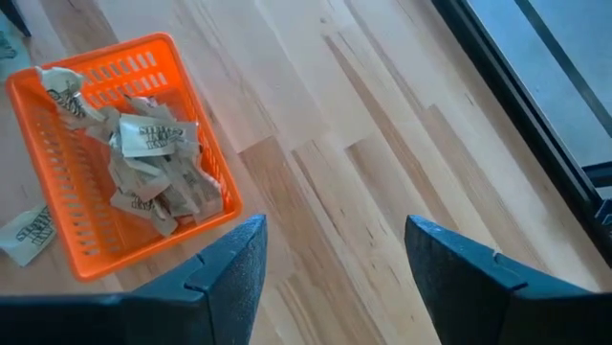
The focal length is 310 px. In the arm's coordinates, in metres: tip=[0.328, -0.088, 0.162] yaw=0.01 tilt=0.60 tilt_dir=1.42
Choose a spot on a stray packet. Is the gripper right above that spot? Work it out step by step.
Stray packet: pixel (29, 233)
Spot straight below the gripper: (301, 241)
Gap right in the picture ≈ -0.216 m
Gap up in the picture ≈ 0.003 m
Picture right, in the arm's axes = (cos(yaw), sin(yaw)) = (cos(0.01), sin(0.01)) = (1.000, 0.010)
Picture up, in the arm's axes = (-sin(yaw), cos(yaw)) = (-0.010, 1.000)
Move = gap right · picture right + gap up · picture up = -0.216 · (1.000, 0.010) + 0.003 · (-0.010, 1.000) = (-0.216, 0.001) m
New position = tip + move = (0.328, -0.088) + (-0.216, 0.001) = (0.112, -0.087) m
Length of the move = √((-0.216)² + 0.001²) = 0.216 m
Lined up (within 0.02 m)? 0.216 ≥ 0.02, so no
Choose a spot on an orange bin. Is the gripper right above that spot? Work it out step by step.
Orange bin: pixel (135, 67)
Spot straight below the gripper: (301, 241)
Gap right in the picture ≈ -0.140 m
Gap up in the picture ≈ 0.133 m
Picture right, in the arm's axes = (cos(yaw), sin(yaw)) = (cos(0.01), sin(0.01)) = (1.000, 0.010)
Picture up, in the arm's axes = (-sin(yaw), cos(yaw)) = (-0.010, 1.000)
Move = gap right · picture right + gap up · picture up = -0.140 · (1.000, 0.010) + 0.133 · (-0.010, 1.000) = (-0.141, 0.132) m
New position = tip + move = (0.328, -0.088) + (-0.141, 0.132) = (0.187, 0.044) m
Length of the move = √((-0.141)² + 0.132²) = 0.193 m
Lined up (within 0.02 m)? 0.193 ≥ 0.02, so no
